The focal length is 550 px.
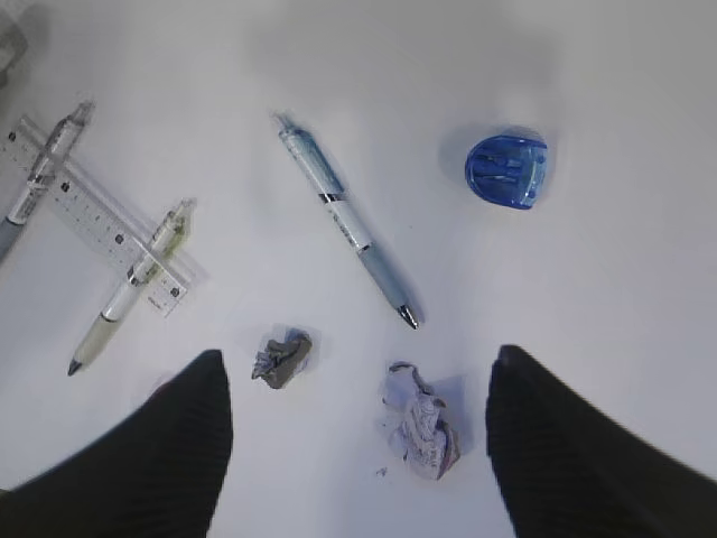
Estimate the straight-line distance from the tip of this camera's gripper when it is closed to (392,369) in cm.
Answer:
21.3

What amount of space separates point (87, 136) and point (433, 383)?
270 millimetres

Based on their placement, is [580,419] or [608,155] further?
[608,155]

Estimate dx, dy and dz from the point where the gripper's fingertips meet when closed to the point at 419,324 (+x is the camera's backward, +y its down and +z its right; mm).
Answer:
(-202, 20, 36)

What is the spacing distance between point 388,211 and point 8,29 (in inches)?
11.04

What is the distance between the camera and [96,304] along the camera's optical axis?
0.372m

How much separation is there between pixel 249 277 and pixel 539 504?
0.893ft

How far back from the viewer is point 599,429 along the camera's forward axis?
0.084 m

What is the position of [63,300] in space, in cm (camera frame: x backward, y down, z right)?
(-37.9, 3.6, -20.3)

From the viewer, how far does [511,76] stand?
0.964ft

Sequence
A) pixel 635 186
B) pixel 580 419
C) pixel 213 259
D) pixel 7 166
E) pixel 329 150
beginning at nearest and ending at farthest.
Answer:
pixel 580 419 < pixel 635 186 < pixel 329 150 < pixel 213 259 < pixel 7 166

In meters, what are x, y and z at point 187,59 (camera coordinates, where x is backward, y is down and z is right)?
(-0.336, -0.114, -0.105)

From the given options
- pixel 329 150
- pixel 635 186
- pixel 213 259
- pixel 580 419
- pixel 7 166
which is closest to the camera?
pixel 580 419

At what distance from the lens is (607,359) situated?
0.301 meters

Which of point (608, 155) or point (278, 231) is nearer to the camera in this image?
point (608, 155)

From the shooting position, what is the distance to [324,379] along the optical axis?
341 millimetres

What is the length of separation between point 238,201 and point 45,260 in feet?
0.491

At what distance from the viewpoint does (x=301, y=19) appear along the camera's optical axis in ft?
1.038

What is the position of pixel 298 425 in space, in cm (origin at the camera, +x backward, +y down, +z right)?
(-34.9, 11.3, -3.9)

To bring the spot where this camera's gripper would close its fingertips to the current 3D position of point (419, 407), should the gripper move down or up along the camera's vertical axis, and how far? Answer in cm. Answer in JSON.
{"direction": "down", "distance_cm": 6.3}

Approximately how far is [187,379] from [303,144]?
23.2 cm

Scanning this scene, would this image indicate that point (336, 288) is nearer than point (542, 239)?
No

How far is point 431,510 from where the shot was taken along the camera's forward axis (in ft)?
1.100

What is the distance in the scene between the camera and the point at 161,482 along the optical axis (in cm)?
8.1

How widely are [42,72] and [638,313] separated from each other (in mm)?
391

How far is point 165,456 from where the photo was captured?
0.083m

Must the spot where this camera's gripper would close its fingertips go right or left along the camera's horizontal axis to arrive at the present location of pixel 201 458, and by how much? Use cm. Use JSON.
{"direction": "left", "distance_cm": 2.7}
